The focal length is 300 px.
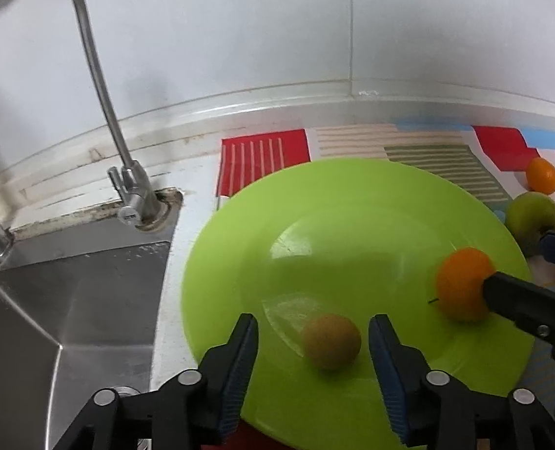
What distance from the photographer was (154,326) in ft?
0.653

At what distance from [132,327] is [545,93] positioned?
22.76 inches

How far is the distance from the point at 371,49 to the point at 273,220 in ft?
0.707

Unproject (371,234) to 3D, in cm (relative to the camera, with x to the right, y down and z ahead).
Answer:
(6.5, 0.6, 20.2)

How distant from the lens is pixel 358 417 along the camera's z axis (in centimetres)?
11.0

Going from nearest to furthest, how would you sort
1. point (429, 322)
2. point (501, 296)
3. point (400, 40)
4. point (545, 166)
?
point (501, 296) < point (429, 322) < point (545, 166) < point (400, 40)

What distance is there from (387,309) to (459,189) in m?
0.120

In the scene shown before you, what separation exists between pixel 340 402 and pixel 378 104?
293mm

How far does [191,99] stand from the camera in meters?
0.298

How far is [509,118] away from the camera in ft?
0.968

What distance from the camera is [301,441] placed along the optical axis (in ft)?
0.330

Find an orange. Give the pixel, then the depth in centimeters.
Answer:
[462, 283], 12.5 centimeters

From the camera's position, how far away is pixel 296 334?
15.4 centimetres

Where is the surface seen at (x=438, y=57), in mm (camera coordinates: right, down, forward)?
(175, -197, 268)

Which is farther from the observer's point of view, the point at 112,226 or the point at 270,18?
the point at 112,226

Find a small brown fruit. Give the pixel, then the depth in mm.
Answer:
(332, 342), 129 mm

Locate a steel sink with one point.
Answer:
(34, 314)

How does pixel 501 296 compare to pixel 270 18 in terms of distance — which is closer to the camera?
pixel 501 296

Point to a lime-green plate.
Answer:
(366, 217)

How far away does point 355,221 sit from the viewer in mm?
212

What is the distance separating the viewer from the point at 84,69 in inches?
9.87
